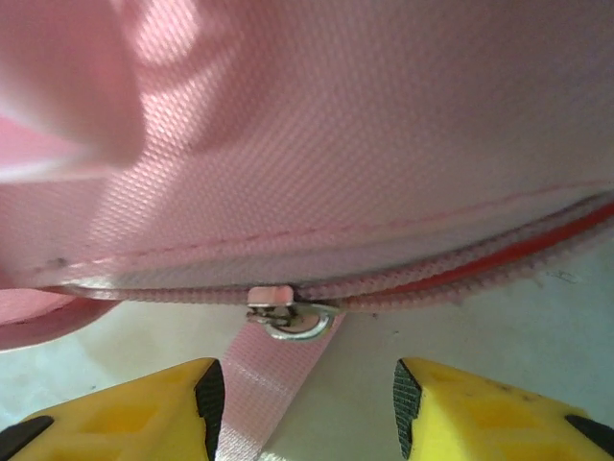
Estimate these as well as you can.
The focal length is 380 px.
> depth from camera for the zip slider at [271, 301]
Report lengths in m.
0.087 m
> Okay, the pink ribbon at [254, 385] versus the surface at [130, 156]: which one's closer to the camera?
The surface at [130, 156]
> Depth reading at the surface at [274, 303] in m?
0.087 m
